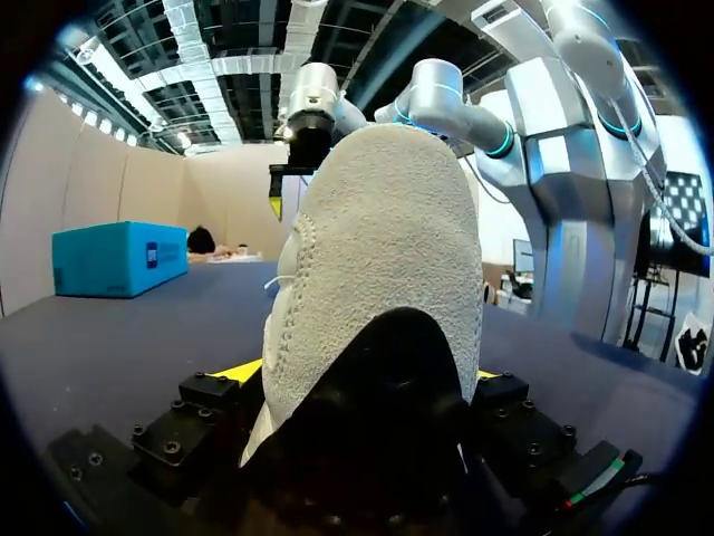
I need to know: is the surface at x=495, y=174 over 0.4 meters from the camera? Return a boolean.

true

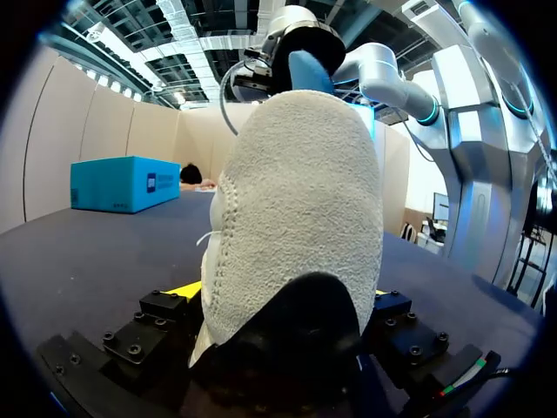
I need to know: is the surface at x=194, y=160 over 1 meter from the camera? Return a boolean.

true

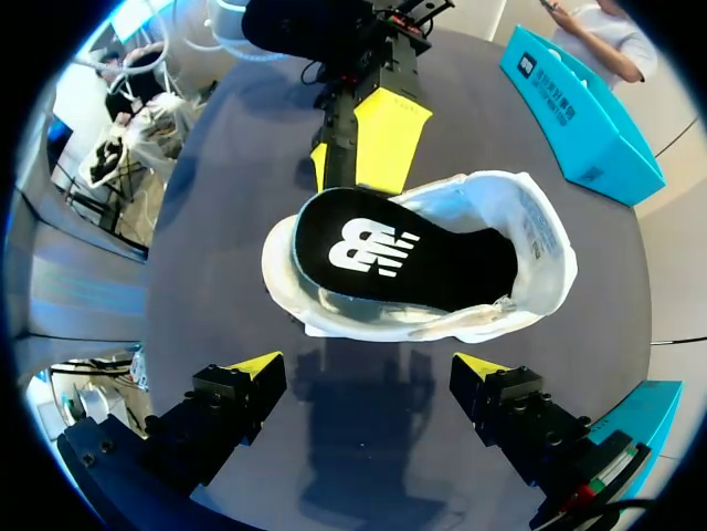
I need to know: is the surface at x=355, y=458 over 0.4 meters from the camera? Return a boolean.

false

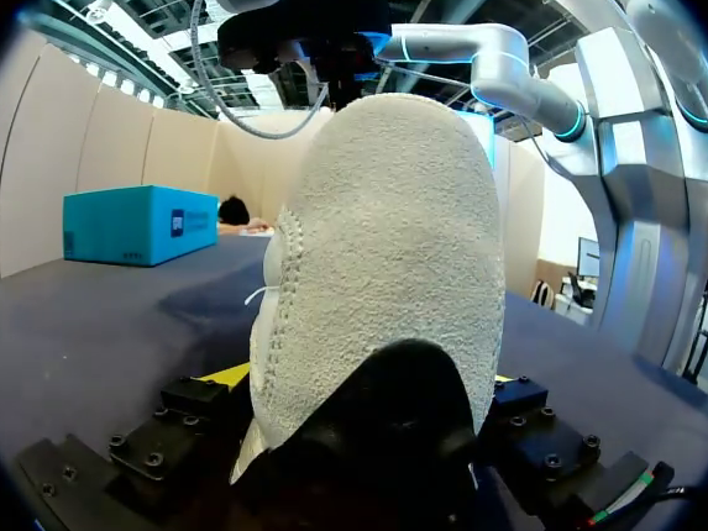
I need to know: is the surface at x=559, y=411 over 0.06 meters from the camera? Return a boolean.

true

